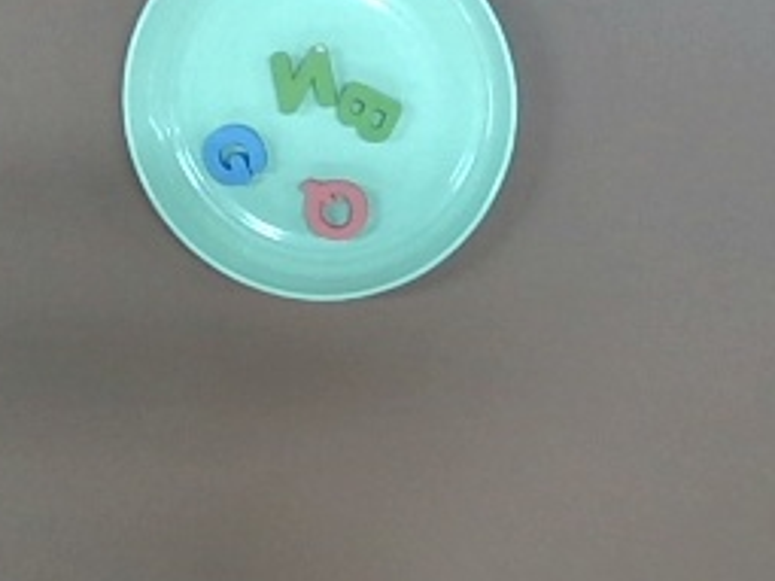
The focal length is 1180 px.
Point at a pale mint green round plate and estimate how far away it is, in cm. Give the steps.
Pixel: (323, 68)
Opposite edges: (142, 13), (496, 190)
Apparent size = √((496 − 142)² + (190 − 13)²) = 396 px
Actual size ≈ 19.7 cm
Depth = focal length × actual size ÷ apparent size = 1180 × 19.7 ÷ 396 = 58.7 cm
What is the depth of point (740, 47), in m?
0.601
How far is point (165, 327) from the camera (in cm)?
64.2
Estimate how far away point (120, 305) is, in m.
0.641
